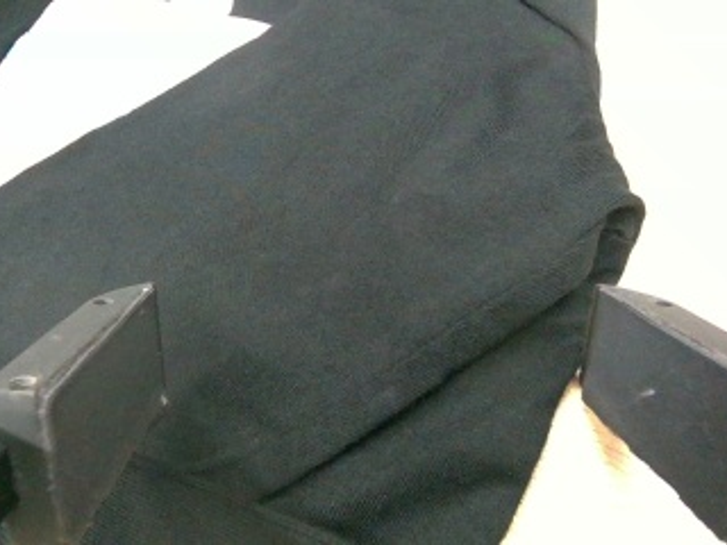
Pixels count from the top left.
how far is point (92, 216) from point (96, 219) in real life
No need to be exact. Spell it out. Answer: Two millimetres.
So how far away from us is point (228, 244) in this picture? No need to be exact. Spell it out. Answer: One hundred forty-three millimetres.
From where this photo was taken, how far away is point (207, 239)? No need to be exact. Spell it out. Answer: One hundred forty-four millimetres.
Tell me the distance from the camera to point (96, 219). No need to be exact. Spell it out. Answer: One hundred fifty-three millimetres.
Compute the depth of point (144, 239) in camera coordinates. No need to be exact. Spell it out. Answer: One hundred forty-six millimetres.
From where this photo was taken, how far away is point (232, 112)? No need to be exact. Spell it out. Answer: One hundred sixty-seven millimetres.
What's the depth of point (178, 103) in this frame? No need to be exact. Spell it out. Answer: One hundred seventy-two millimetres.
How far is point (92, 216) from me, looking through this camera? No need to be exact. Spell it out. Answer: One hundred fifty-three millimetres.
